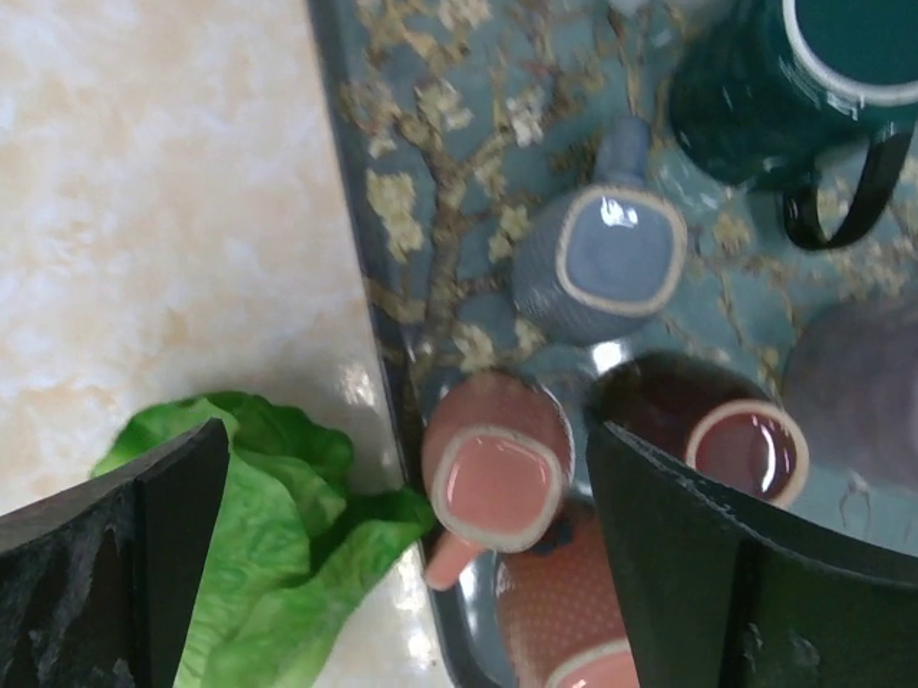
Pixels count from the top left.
**Right or left: which direction should I push the dark green mug at (809,79) to close its gap with the photo's centre line?**
left

**Hand placement for shoving the dark green mug at (809,79) away from the gripper: left or right side of it, from the camera's view?**
left

